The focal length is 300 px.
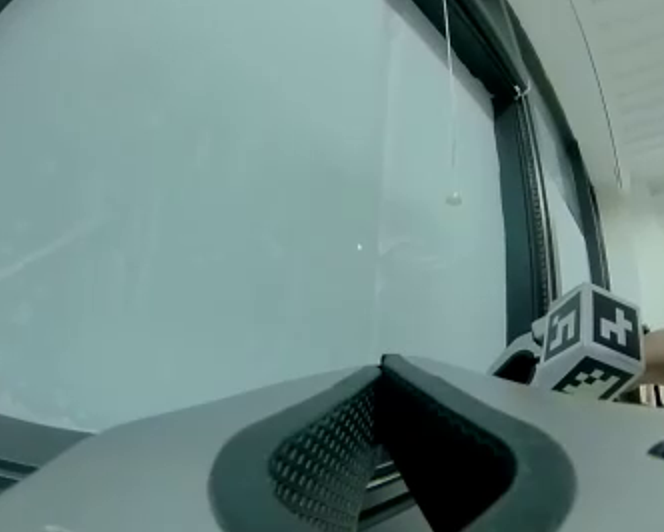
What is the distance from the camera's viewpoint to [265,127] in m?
0.25

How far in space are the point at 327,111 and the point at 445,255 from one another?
257 millimetres

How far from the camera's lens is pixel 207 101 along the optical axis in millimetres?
220

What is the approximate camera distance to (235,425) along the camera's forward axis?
7.5cm

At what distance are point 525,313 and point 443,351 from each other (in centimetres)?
25.2

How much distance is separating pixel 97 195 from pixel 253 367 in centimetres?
16.2

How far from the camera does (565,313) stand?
0.22 m

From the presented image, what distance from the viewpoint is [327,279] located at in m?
0.28

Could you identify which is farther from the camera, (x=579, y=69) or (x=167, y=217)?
(x=579, y=69)

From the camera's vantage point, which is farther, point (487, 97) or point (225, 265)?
point (487, 97)

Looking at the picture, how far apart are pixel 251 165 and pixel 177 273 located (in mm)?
106

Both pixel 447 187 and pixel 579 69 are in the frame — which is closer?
pixel 447 187

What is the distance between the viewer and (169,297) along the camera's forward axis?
0.20m

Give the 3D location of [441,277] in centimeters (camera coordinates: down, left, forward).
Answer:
(1.8, -15.0, 40.2)

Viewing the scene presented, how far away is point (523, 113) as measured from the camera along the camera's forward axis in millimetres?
582

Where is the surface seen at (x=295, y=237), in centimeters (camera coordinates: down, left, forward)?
(-2.5, 3.3, 26.6)

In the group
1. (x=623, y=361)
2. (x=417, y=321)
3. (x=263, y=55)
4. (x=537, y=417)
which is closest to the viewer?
(x=537, y=417)

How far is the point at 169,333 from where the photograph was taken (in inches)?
7.75

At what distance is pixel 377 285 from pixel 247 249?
148mm

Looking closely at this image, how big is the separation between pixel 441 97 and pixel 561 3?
1292 millimetres

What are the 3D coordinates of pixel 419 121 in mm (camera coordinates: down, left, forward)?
(-221, -130, 411)

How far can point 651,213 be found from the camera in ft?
5.15

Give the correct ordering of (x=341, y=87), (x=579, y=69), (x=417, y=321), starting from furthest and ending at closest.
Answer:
(x=579, y=69) > (x=417, y=321) > (x=341, y=87)
